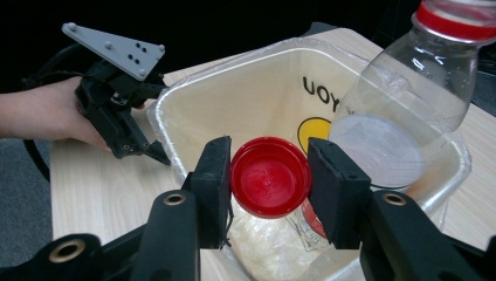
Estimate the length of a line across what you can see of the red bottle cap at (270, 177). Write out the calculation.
Actual size: about 2.8 cm
Edge pixels: (270, 137), (270, 218)
Size in the image = 218 - 137 = 81 px
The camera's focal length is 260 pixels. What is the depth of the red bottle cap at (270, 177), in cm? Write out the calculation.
Distance from the camera = focal length * actual size / size in the image = 260 * 2.8 / 81 = 9.0 cm
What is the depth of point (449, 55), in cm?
10.5
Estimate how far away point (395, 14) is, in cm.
135.8
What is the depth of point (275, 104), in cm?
26.2
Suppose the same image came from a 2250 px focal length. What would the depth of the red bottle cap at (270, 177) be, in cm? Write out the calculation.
Distance from the camera = focal length * actual size / size in the image = 2250 * 2.8 / 81 = 77.8 cm
